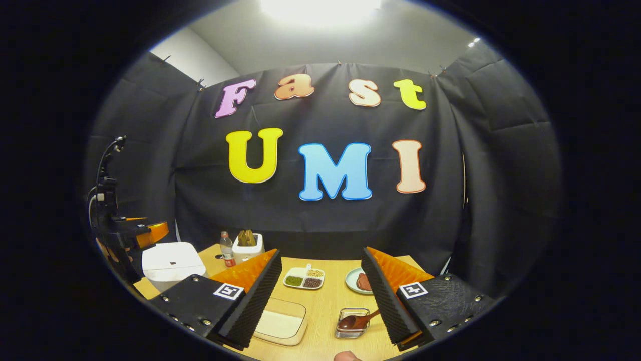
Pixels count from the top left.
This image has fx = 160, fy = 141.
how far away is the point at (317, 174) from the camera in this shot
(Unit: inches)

29.7 inches

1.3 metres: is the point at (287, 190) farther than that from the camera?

No

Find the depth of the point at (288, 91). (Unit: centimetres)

78.6 centimetres

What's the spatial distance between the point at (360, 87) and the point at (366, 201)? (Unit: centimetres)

74.0 centimetres

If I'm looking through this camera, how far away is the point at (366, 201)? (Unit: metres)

0.731 metres

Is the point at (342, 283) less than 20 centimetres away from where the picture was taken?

No

